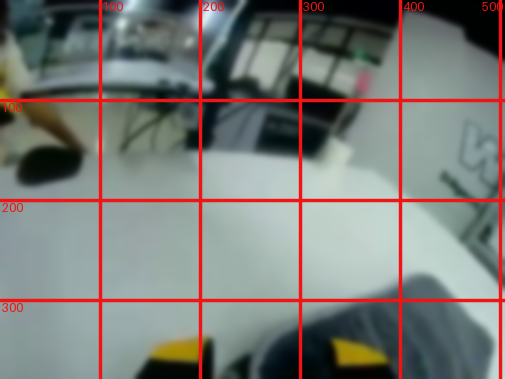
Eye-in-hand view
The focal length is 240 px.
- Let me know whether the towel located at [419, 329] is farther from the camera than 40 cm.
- no
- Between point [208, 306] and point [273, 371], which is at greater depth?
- point [208, 306]
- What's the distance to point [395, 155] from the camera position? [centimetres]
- approximately 225.2 cm
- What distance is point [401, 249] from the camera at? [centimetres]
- approximately 37.8 cm
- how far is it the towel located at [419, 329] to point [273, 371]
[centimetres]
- approximately 17.3 cm
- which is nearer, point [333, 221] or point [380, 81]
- point [333, 221]
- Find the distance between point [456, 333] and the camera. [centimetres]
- approximately 16.8 cm
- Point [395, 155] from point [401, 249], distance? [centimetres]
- approximately 230.8 cm
